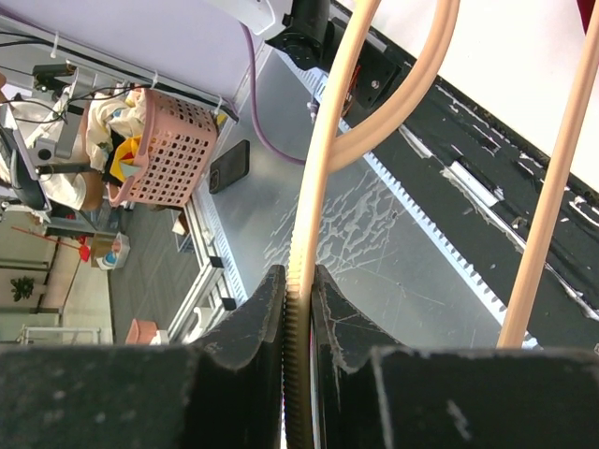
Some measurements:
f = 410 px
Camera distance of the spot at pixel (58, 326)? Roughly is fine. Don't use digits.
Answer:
Five hundred sixteen centimetres.
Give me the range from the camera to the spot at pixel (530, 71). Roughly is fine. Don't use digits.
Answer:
Thirty-nine centimetres.
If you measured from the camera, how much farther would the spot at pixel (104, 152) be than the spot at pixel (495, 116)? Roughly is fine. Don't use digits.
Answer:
Fifty-seven centimetres.
